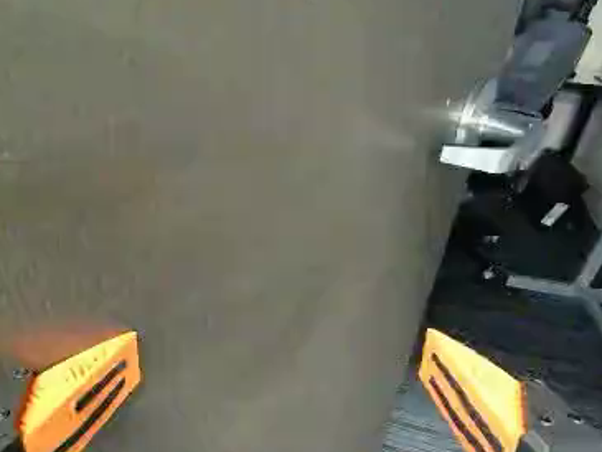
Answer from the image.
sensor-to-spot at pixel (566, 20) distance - 1.66 m
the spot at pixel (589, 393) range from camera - 1.38 m
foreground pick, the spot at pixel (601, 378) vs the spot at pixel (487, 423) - The spot at pixel (487, 423)
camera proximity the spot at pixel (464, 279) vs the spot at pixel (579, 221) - The spot at pixel (464, 279)
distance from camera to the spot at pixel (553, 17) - 1.72 m
